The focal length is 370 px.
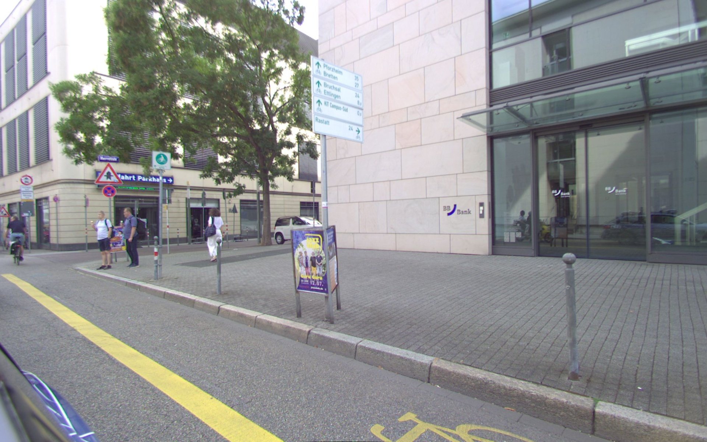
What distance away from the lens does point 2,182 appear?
30595mm

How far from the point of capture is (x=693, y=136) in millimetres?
20163

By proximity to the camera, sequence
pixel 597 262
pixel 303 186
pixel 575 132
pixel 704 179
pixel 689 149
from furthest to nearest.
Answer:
pixel 303 186
pixel 704 179
pixel 689 149
pixel 575 132
pixel 597 262

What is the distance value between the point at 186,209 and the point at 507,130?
2509cm

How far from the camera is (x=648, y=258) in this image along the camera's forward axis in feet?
27.6

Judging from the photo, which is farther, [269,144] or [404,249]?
[269,144]

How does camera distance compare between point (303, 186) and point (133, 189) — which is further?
point (303, 186)

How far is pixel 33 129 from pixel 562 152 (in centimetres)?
3393

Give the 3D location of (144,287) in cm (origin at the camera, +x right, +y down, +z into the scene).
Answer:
(-464, 149, 838)

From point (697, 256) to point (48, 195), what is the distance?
104ft

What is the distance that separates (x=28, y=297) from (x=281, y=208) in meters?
28.7

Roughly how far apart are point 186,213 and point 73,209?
24.1ft

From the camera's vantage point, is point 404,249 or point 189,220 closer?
point 404,249

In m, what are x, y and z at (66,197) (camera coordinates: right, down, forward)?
(-17.27, -1.29, 22.50)

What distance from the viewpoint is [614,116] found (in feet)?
28.6

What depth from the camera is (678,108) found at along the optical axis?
7.95 m

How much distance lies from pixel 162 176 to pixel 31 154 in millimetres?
9362

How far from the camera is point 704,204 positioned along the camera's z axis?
72.8 ft

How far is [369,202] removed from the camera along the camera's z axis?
43.3 ft

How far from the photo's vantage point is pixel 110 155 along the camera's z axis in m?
14.4

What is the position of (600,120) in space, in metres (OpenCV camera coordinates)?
(6.07, -2.33, 8.84)

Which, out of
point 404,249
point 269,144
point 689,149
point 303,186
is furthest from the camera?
point 303,186

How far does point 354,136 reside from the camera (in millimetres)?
5391
